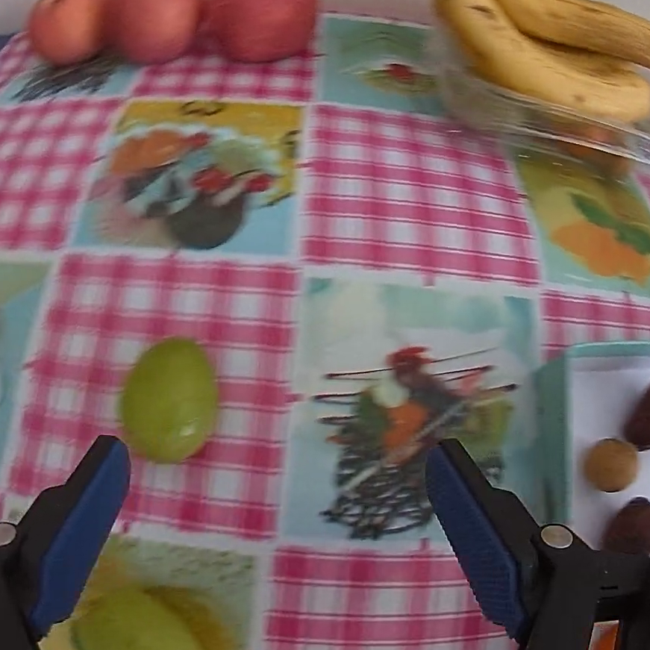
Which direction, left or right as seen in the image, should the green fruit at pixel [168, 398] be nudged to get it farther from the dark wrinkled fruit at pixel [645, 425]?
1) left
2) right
1

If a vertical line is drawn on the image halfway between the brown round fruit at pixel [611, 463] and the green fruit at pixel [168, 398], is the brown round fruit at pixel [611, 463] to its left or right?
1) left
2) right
2

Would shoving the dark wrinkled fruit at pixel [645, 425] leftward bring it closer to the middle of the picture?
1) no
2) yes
2

